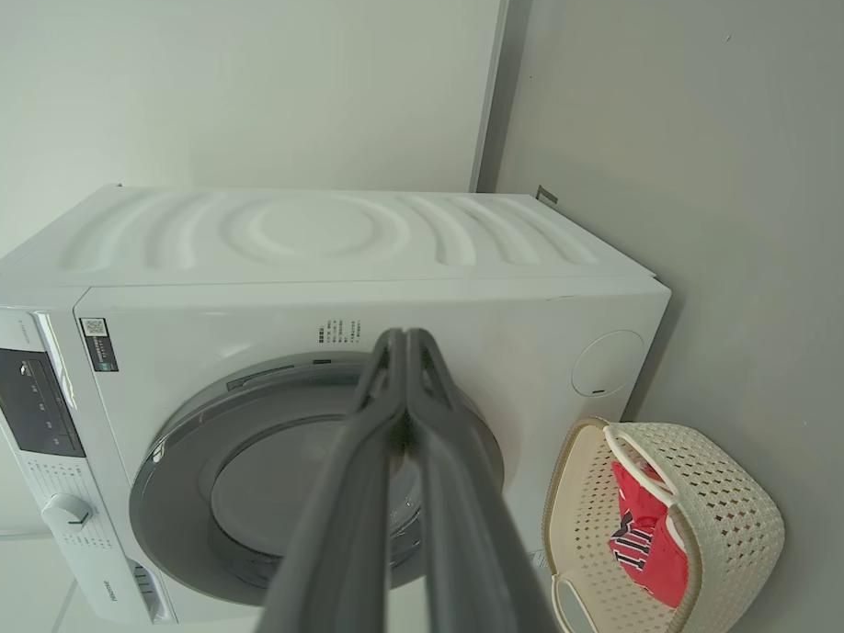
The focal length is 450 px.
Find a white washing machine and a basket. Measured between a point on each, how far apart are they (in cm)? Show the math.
White washing machine: pixel (171, 328), depth ≈ 47.1 cm
Basket: pixel (726, 519), depth ≈ 41.3 cm
Offset across the image ≈ 57.8 cm
Depth offset = 47.1 − 41.3 = 5.8 cm
Distance = √(offset across the image² + depth offset²) = √(57.8² + 5.8²) = 58.1 cm
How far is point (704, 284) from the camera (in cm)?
52.8
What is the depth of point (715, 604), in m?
0.415
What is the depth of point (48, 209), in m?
0.986
